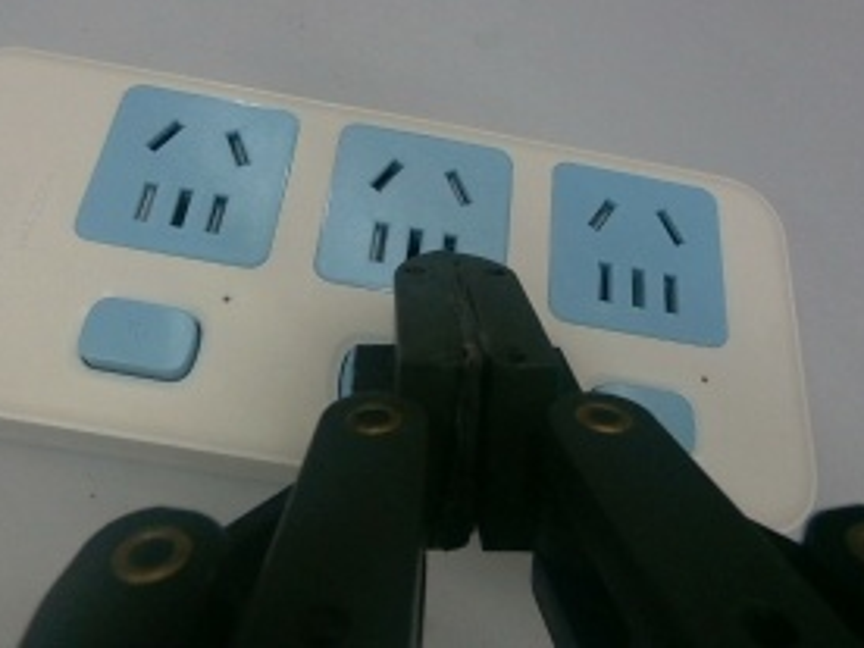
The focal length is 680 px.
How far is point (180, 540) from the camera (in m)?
0.057
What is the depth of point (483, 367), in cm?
7.8
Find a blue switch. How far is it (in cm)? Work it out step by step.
Location: (139, 339)
Edge pixels: (81, 329), (195, 348)
Size in the image = √((195 - 81)² + (348 - 329)²) = 116 px
Physical size ≈ 1.8 cm
Depth = focal length × physical size / size in the image = 680 × 1.8 / 116 = 10.6 cm
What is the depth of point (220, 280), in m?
0.116
